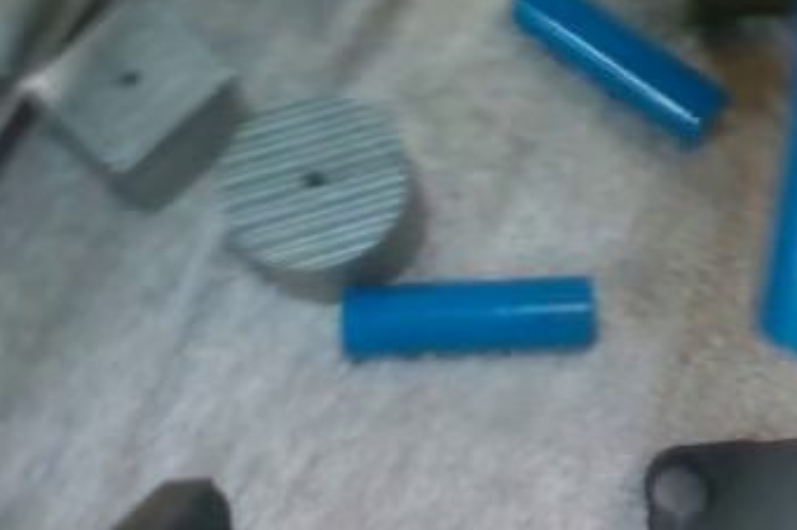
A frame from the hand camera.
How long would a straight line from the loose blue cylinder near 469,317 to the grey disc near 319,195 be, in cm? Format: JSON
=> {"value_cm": 4.9}
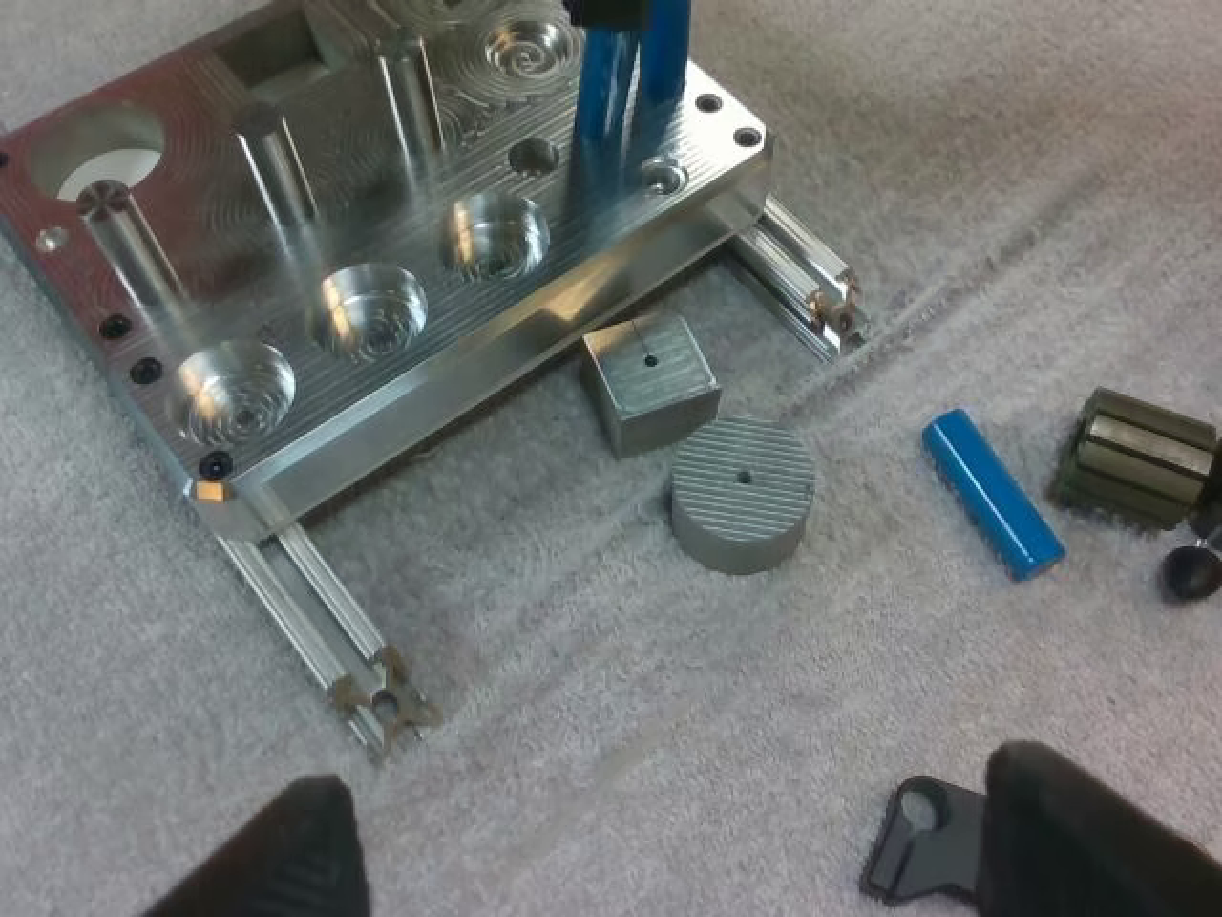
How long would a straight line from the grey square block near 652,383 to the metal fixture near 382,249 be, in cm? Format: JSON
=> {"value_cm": 10.5}
